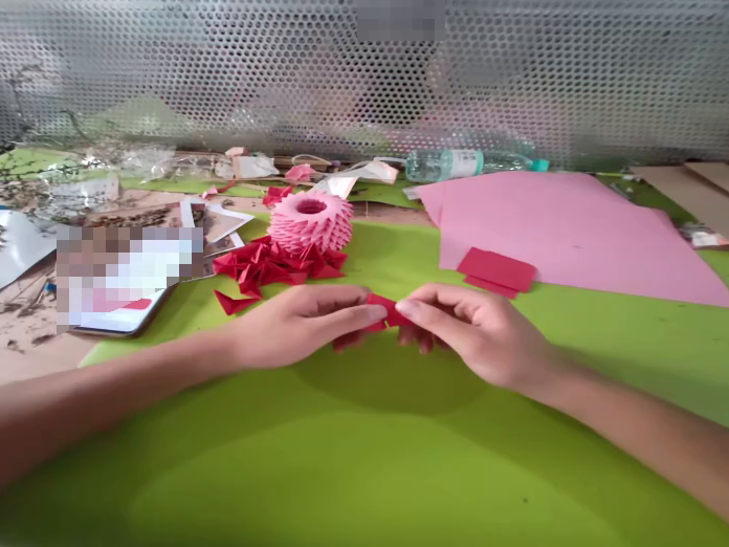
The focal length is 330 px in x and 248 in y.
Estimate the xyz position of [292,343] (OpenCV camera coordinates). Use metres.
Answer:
(-0.047, 0.059, 0.213)

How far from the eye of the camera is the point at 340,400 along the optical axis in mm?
253

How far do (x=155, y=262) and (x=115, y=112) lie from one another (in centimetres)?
77.6

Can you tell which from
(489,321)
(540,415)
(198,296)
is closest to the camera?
(489,321)

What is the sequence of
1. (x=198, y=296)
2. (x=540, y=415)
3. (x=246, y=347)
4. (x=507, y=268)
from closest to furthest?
(x=246, y=347), (x=540, y=415), (x=198, y=296), (x=507, y=268)

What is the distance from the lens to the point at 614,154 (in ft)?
2.08

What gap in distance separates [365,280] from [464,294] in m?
0.13

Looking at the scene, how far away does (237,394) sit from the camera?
0.24 meters

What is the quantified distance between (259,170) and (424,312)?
0.42 meters

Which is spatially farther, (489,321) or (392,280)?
(392,280)

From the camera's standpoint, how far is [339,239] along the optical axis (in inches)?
15.10

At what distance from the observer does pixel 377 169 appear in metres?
0.53

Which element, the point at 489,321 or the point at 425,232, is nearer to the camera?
the point at 489,321

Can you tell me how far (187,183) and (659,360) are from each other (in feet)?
2.06

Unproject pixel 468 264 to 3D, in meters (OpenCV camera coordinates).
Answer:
(0.116, -0.014, 0.389)

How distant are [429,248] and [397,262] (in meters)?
0.05

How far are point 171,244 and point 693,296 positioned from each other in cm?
55.1

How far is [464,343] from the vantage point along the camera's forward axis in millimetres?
229

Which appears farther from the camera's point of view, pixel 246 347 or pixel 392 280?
pixel 392 280

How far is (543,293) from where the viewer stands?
366 mm

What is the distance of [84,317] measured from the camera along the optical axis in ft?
0.91

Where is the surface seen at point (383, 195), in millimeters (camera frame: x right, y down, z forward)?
(28, -154, 495)

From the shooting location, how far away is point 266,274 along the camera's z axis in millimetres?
343
